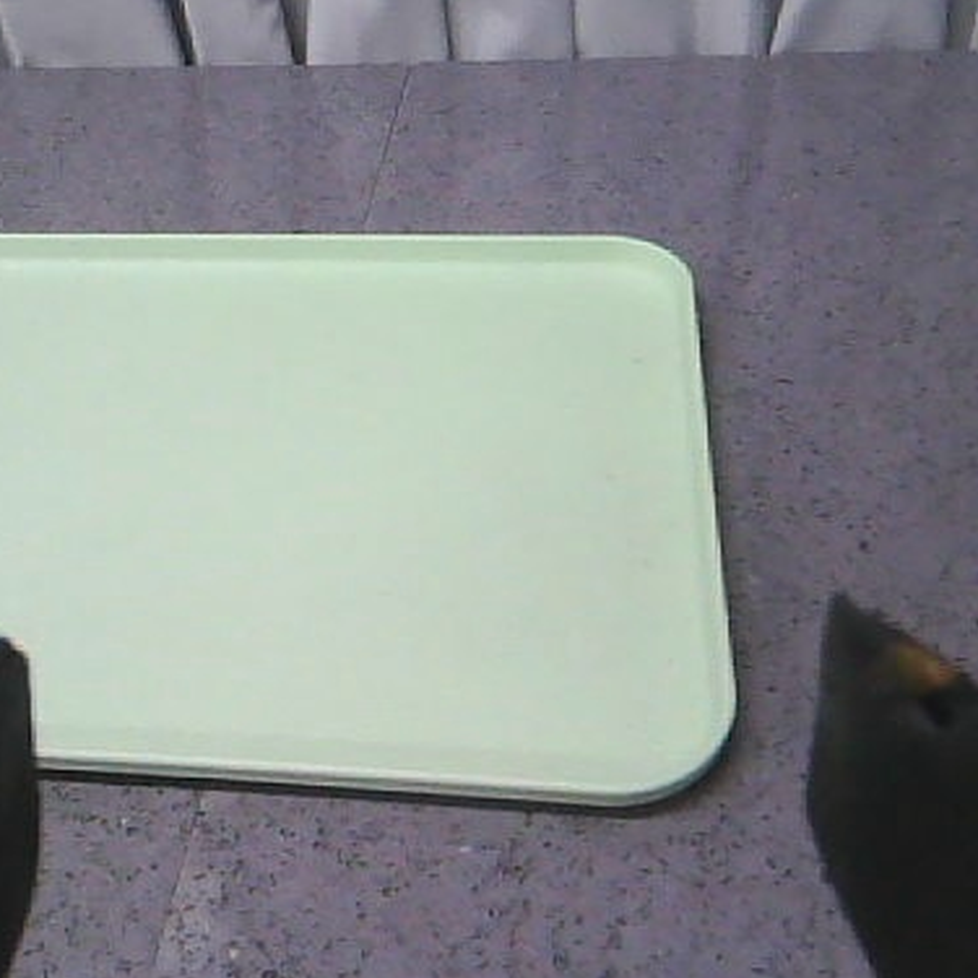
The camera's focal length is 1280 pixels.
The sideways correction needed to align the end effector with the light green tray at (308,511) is three centimetres to the left.
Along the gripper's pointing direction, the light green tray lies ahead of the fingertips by twenty-nine centimetres.
